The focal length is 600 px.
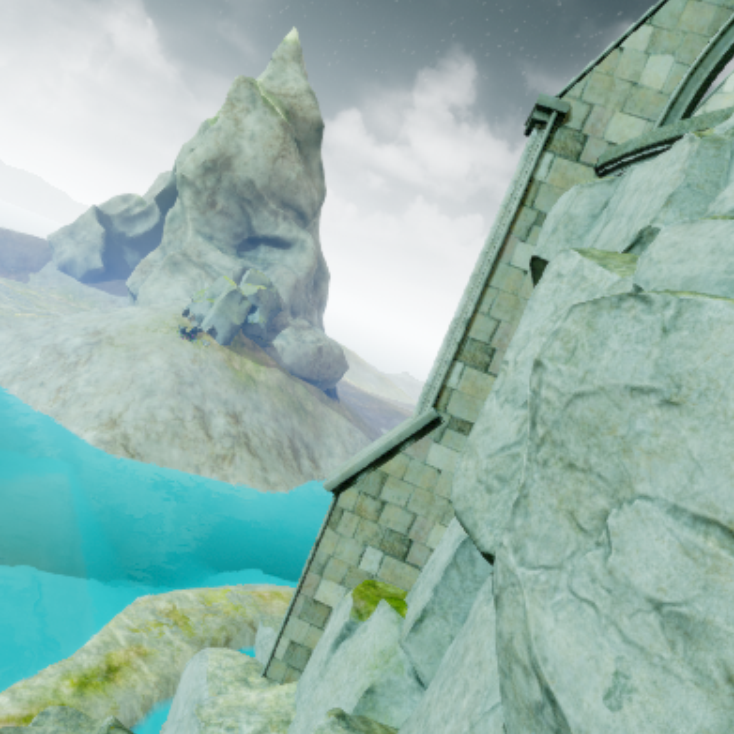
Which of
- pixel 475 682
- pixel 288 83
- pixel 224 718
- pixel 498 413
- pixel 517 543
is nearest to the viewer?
pixel 517 543

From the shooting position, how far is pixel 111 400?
111ft

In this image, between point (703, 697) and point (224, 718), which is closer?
point (703, 697)

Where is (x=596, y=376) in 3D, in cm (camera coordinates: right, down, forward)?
(109, 5, 310)

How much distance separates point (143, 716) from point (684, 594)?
16.5 metres

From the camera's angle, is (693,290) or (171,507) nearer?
(693,290)

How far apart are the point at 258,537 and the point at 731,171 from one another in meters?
32.0

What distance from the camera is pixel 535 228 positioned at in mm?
9340

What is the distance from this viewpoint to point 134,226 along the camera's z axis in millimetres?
65114

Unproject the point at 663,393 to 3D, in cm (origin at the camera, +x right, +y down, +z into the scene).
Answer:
(126, 12, 280)

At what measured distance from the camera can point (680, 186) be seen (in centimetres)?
507

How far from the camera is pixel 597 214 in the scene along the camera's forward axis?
6.87 m

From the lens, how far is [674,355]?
279 centimetres

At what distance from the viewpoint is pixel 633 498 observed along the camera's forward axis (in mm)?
2903

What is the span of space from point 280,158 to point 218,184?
5870mm

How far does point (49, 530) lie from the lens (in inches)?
1063

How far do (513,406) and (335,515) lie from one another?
5.65 m

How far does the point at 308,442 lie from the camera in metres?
43.6

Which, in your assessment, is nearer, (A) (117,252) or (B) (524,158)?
(B) (524,158)

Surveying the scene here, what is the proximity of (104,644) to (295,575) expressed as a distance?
1854cm

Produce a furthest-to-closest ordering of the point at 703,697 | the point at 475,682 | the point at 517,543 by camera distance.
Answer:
the point at 475,682
the point at 517,543
the point at 703,697

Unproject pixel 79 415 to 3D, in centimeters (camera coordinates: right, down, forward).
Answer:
(-1660, 282, 3262)

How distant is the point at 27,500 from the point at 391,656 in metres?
27.0
